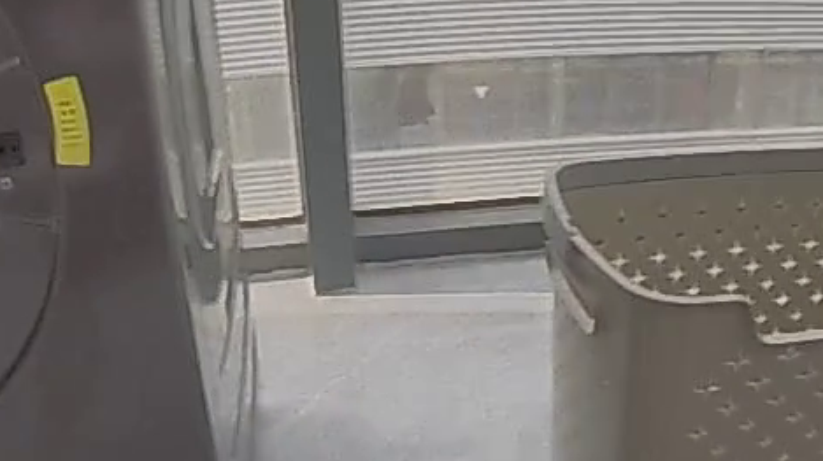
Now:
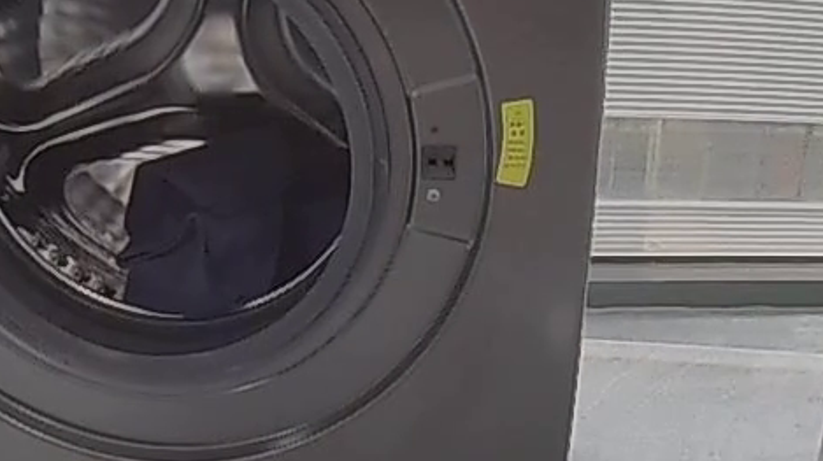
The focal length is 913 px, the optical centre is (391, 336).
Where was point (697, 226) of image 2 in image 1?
[487, 171]
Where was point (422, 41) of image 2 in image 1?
out of view
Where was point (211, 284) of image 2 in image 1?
out of view
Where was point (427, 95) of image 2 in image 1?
out of view
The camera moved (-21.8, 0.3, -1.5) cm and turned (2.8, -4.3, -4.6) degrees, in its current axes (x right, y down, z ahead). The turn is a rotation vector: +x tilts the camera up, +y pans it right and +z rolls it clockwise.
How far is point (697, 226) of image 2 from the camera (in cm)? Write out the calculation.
In image 1: (487, 171)
Lens distortion: too large to triangulate
Depth ≈ 142.2 cm
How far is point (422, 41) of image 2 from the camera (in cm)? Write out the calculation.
In image 1: out of view, so can't triangulate
Depth ≈ 52.8 cm
